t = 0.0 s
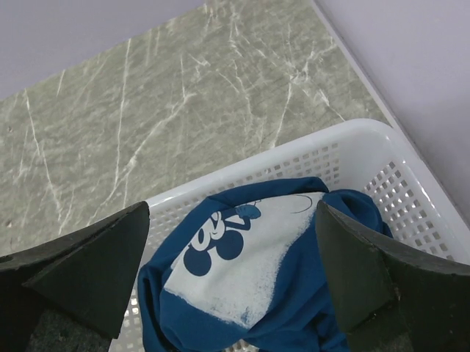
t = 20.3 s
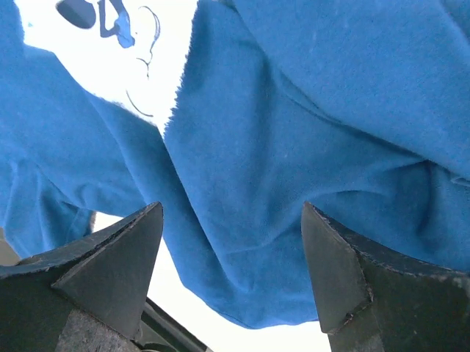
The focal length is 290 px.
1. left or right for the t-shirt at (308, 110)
right
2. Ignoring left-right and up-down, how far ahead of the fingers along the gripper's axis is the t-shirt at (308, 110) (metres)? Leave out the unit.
0.069
